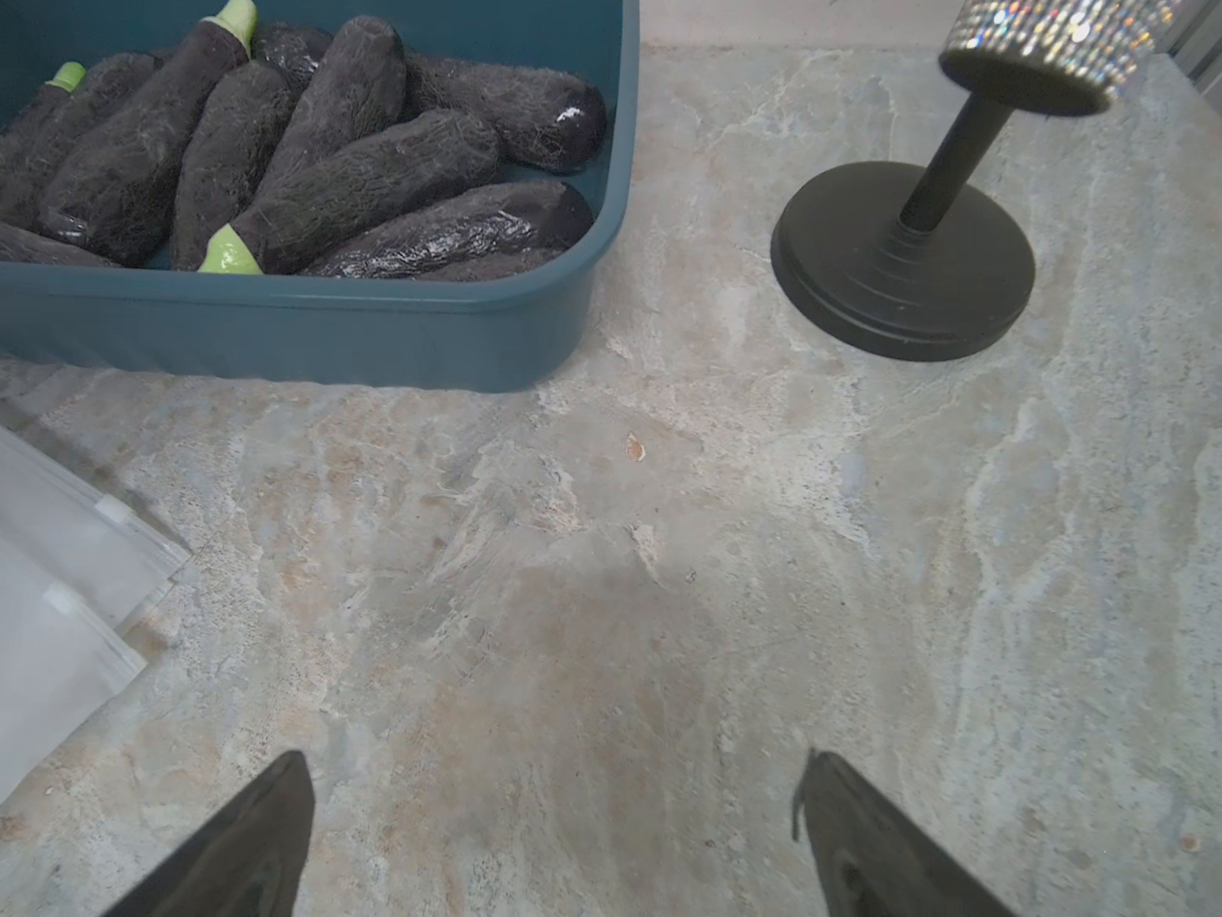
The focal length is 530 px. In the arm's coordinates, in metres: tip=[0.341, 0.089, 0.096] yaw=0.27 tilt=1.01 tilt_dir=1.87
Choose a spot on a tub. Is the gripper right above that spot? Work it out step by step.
Tub: pixel (314, 330)
Spot straight below the gripper: (569, 794)
Gap right in the image ≈ -0.086 m
Gap up in the image ≈ 0.128 m
Image right, in the arm's axes = (cos(yaw), sin(yaw)) = (cos(0.27), sin(0.27)) = (0.964, 0.267)
Image up, in the arm's axes = (-sin(yaw), cos(yaw)) = (-0.267, 0.964)
Move = gap right · image right + gap up · image up = -0.086 · (0.964, 0.267) + 0.128 · (-0.267, 0.964) = (-0.117, 0.100) m
New position = tip + move = (0.341, 0.089) + (-0.117, 0.100) = (0.224, 0.189) m
Length of the move = √((-0.117)² + 0.100²) = 0.154 m
Lined up (within 0.02 m)? 0.154 ≥ 0.02, so no
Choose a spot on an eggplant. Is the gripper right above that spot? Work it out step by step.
Eggplant: pixel (353, 183)
Spot straight below the gripper: (569, 794)
Gap right in the image ≈ -0.092 m
Gap up in the image ≈ 0.212 m
Image right, in the arm's axes = (cos(yaw), sin(yaw)) = (cos(0.27), sin(0.27)) = (0.964, 0.267)
Image up, in the arm's axes = (-sin(yaw), cos(yaw)) = (-0.267, 0.964)
Move = gap right · image right + gap up · image up = -0.092 · (0.964, 0.267) + 0.212 · (-0.267, 0.964) = (-0.145, 0.180) m
New position = tip + move = (0.341, 0.089) + (-0.145, 0.180) = (0.196, 0.269) m
Length of the move = √((-0.145)² + 0.180²) = 0.231 m
Lined up (within 0.02 m)? 0.231 ≥ 0.02, so no
